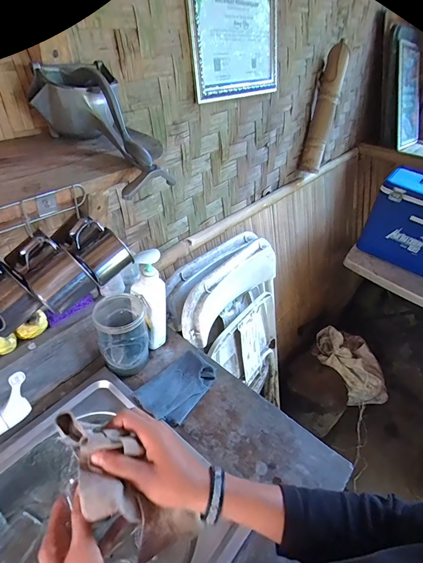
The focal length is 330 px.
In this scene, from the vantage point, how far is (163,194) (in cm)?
80.9

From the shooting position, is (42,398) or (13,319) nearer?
(13,319)

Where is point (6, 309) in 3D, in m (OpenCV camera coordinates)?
(-0.234, 0.032, 0.375)

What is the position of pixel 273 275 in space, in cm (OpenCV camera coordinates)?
(20.2, -1.9, 106.4)

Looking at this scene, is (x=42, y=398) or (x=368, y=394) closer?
(x=42, y=398)

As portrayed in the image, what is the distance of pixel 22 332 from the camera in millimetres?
589

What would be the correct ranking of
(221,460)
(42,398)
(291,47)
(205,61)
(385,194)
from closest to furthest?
1. (221,460)
2. (42,398)
3. (205,61)
4. (291,47)
5. (385,194)

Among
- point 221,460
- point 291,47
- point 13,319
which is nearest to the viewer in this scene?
point 13,319

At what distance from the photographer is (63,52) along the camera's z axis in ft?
1.684

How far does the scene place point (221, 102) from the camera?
33.72 inches

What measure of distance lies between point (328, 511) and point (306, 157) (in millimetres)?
1191

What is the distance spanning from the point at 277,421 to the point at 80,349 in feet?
1.377

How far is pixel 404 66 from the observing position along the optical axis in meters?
1.545

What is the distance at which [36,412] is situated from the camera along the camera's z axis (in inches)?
24.80

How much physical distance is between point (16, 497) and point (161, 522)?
35.0 cm

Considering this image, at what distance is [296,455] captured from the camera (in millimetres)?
577

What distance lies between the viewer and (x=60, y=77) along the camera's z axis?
1.643 feet

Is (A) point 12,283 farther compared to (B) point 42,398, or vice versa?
(B) point 42,398

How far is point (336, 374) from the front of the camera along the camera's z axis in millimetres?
1469

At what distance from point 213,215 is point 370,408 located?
1232 millimetres

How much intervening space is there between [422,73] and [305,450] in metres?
1.946

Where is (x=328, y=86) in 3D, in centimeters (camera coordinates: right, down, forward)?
(42.9, -71.1, 119.7)

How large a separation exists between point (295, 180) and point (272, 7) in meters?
0.557
